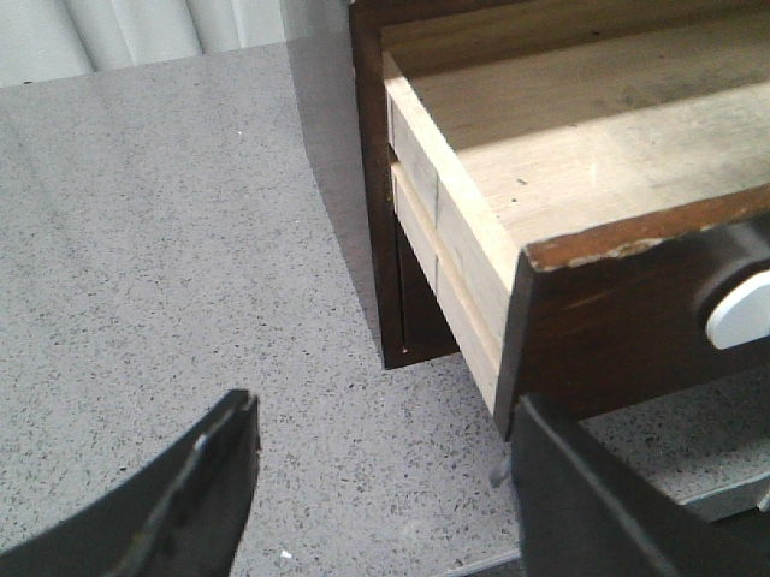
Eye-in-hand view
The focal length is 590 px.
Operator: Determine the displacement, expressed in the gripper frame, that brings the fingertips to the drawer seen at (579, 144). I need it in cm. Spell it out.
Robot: Right: ten centimetres, up: two centimetres, forward: twenty centimetres
